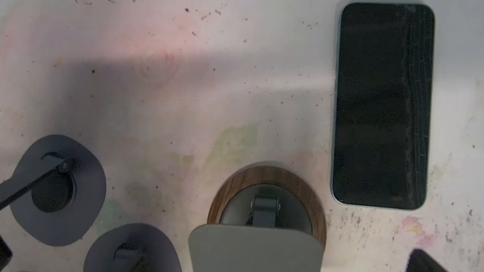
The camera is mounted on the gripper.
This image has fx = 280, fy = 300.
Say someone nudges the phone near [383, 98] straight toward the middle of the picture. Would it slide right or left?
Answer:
Left
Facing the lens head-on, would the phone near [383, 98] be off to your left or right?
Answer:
Left
